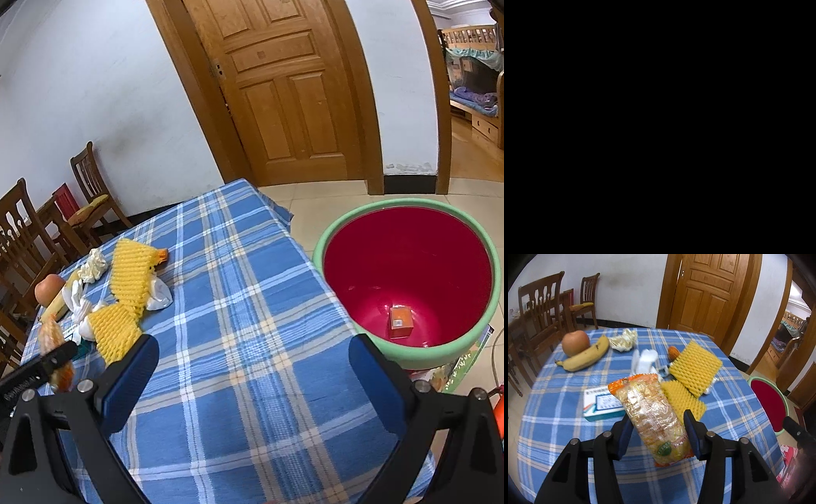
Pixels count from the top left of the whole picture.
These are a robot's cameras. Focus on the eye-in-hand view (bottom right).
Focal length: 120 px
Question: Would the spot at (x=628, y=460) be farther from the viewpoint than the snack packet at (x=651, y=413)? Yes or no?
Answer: Yes.

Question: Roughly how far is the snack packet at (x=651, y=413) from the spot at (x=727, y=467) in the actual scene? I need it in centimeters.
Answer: Around 15.5 cm, point to point.

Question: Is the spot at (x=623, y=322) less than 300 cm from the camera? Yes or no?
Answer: Yes.

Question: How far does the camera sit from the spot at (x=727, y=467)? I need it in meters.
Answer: Looks like 0.123 m.

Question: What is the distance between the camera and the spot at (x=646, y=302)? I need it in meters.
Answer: 1.187 m.

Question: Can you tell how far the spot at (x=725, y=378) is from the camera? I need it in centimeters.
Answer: Roughly 26.5 cm.

